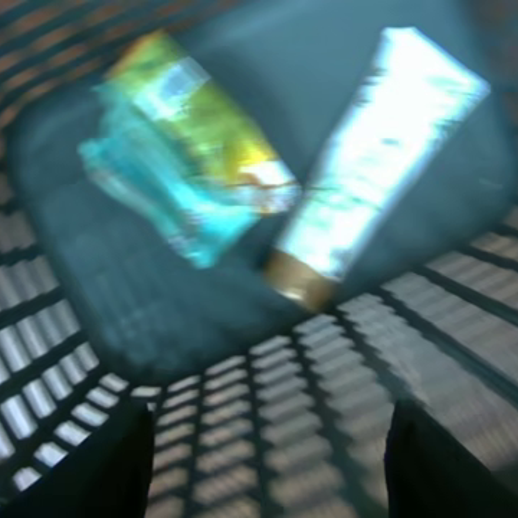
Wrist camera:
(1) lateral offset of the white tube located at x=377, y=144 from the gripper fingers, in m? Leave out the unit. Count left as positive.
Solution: -0.082
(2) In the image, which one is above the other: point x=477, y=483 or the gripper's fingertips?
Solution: the gripper's fingertips
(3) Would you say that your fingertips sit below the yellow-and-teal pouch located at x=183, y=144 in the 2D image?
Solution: yes
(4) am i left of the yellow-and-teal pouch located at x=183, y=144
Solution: no
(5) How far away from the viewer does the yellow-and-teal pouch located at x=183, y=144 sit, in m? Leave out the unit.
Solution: 0.297
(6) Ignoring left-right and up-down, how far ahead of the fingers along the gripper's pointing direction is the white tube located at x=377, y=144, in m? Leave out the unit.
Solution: 0.262
